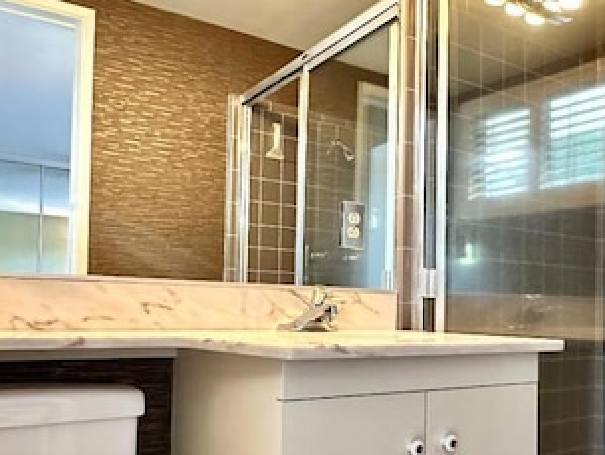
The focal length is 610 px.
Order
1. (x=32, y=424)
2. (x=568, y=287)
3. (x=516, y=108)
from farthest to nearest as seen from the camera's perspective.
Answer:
(x=516, y=108), (x=568, y=287), (x=32, y=424)

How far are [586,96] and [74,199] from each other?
1.21m

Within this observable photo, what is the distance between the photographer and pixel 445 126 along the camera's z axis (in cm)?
183

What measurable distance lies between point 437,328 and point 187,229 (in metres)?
0.77

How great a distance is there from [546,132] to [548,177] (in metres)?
0.13

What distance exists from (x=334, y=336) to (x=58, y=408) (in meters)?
0.58

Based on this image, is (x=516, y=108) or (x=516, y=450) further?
(x=516, y=108)

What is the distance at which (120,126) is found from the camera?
1.43m

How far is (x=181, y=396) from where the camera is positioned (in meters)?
1.36

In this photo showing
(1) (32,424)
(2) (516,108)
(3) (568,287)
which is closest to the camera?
(1) (32,424)

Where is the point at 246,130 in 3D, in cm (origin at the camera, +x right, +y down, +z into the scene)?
(-14, -24, 158)

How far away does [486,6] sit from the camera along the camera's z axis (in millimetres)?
1820

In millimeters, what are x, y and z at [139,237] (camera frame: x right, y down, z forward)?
(-372, 27, 1406)

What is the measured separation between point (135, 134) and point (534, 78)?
3.52 feet

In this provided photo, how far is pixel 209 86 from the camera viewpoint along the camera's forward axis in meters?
1.55

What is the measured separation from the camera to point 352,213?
1818 mm

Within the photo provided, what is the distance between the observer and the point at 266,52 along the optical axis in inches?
65.4

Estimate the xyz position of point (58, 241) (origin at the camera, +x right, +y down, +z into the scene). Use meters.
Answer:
(-0.52, 0.03, 1.31)

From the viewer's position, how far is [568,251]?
4.85 ft

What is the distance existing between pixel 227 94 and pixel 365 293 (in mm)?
646

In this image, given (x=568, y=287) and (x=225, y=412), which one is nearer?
(x=225, y=412)

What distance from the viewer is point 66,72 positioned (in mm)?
1393

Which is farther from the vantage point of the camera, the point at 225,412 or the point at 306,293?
the point at 306,293
